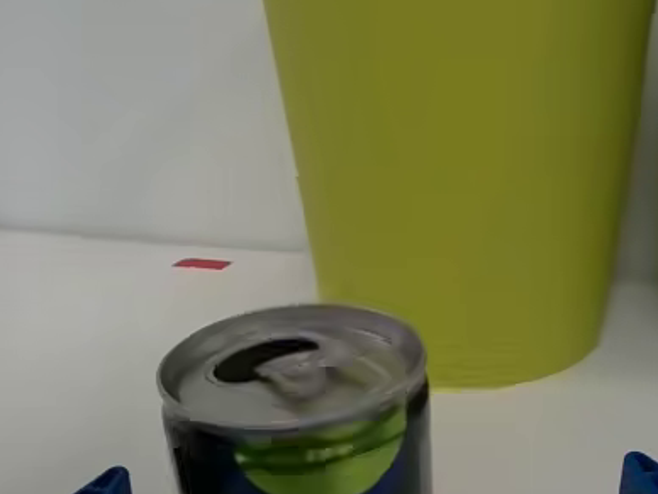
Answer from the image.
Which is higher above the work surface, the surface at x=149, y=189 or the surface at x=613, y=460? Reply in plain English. It's the surface at x=149, y=189.
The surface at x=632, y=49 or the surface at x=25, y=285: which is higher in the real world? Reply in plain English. The surface at x=632, y=49 is higher.
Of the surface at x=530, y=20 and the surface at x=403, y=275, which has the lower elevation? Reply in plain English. It's the surface at x=403, y=275.
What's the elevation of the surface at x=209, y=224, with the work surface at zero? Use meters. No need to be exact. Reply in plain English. Its height is 0.02 metres.
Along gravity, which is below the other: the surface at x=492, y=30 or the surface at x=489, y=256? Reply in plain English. The surface at x=489, y=256 is lower.
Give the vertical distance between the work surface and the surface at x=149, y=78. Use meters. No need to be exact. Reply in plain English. Its height is 0.14 metres.
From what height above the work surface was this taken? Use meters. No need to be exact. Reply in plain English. It's 0.16 metres up.
